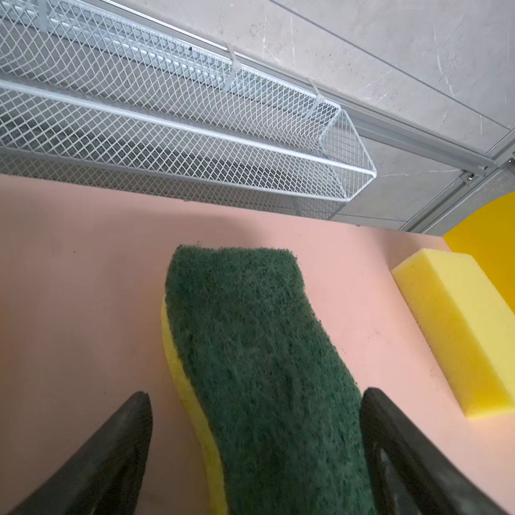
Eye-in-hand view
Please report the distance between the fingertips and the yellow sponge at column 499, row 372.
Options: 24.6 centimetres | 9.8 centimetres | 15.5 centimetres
15.5 centimetres
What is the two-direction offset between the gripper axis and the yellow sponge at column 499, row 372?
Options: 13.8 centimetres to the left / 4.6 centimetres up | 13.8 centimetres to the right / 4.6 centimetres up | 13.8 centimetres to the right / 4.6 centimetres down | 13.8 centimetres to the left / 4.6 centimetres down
13.8 centimetres to the right / 4.6 centimetres down
